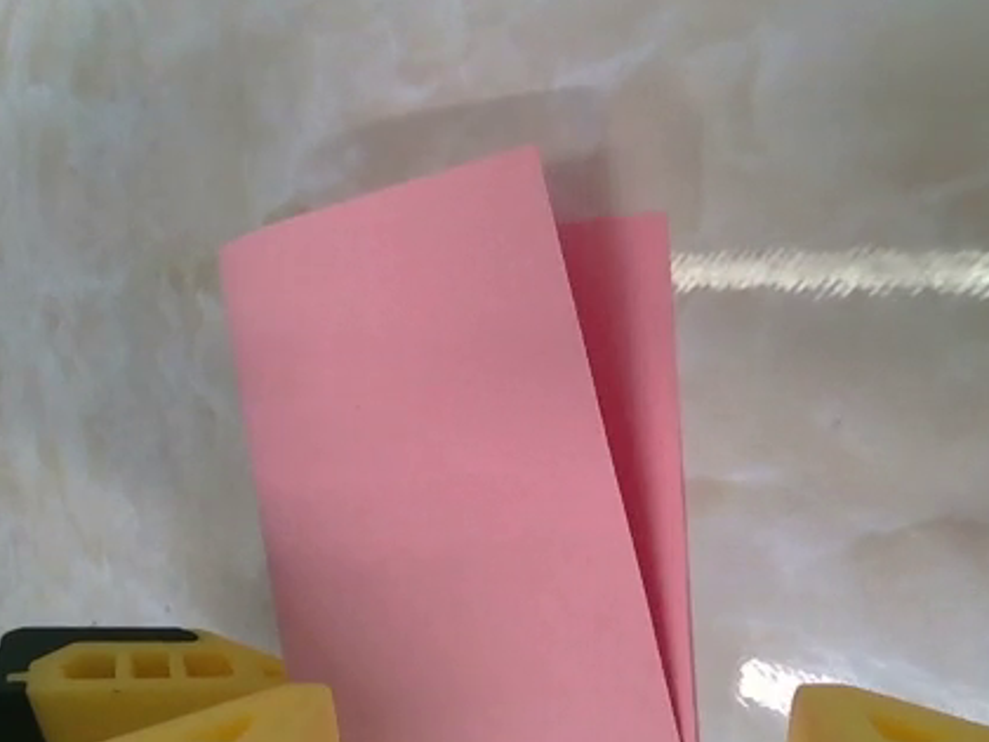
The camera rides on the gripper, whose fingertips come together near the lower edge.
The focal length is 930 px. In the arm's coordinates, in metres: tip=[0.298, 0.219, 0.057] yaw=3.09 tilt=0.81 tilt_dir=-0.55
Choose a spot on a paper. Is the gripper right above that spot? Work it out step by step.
Paper: pixel (455, 578)
Going straight down, the gripper lands at: (800, 605)
Error right in the picture ≈ -0.060 m
Error up in the picture ≈ -0.006 m (measured parallel to the ground, though from here the point appears above the landing spot)
Picture right, in the arm's axes = (cos(yaw), sin(yaw)) = (cos(3.09), sin(3.09)) = (-0.999, 0.052)
Picture up, in the arm's axes = (-sin(yaw), cos(yaw)) = (-0.052, -0.999)
Move = error right × picture right + error up × picture up = -0.060 × (-0.999, 0.052) + (-0.006) × (-0.052, -0.999) = (0.060, 0.003) m
New position = tip + move = (0.298, 0.219) + (0.060, 0.003) = (0.358, 0.222) m
Length of the move = √(0.060² + 0.003²) = 0.060 m
Lined up (within 0.02 m)? 0.060 ≥ 0.02, so no
